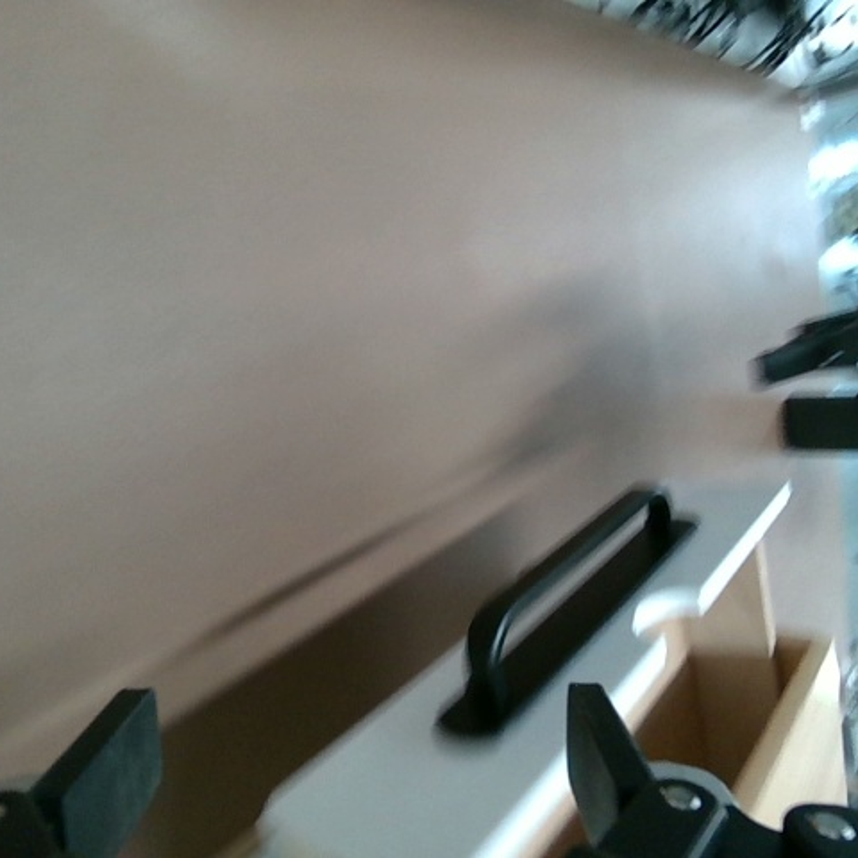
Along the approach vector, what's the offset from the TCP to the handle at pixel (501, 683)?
10.3 centimetres

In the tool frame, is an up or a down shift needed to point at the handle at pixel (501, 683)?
down

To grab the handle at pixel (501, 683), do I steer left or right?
right

